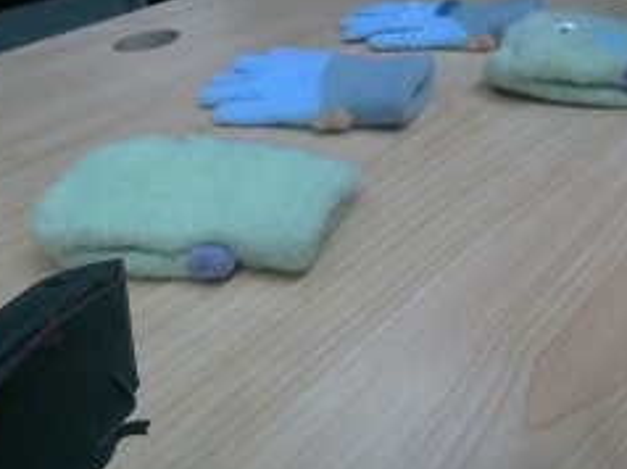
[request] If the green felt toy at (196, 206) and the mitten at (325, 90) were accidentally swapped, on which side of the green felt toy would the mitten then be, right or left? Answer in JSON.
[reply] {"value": "left"}
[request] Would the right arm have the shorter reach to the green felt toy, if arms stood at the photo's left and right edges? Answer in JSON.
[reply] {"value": "no"}
